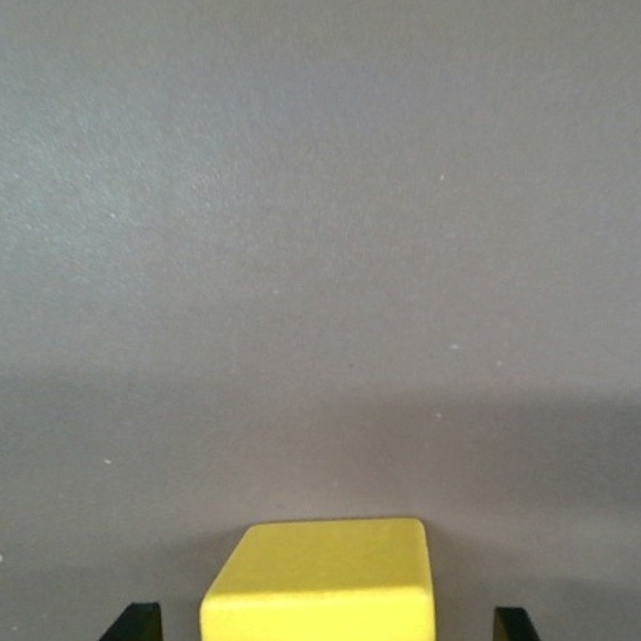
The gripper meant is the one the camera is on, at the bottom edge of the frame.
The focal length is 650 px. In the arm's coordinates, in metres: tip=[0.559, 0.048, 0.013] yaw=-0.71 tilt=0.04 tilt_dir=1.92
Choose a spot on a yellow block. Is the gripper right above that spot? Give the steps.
Yellow block: at (318, 608)
Spot straight below the gripper: (333, 630)
Gap right in the picture ~ -0.001 m
Gap up in the picture ~ 0.018 m
Picture right, in the arm's axes = (cos(yaw), sin(yaw)) = (cos(-0.71), sin(-0.71)) = (0.758, -0.652)
Picture up, in the arm's axes = (-sin(yaw), cos(yaw)) = (0.652, 0.758)
Move = gap right * picture right + gap up * picture up = -0.001 * (0.758, -0.652) + 0.018 * (0.652, 0.758) = (0.011, 0.014) m
Target = tip + move = (0.559, 0.048) + (0.011, 0.014) = (0.570, 0.062) m
Length of the move = sqrt(0.011**2 + 0.014**2) = 0.018 m
Lined up (within 0.02 m)? 0.018 < 0.02, so yes
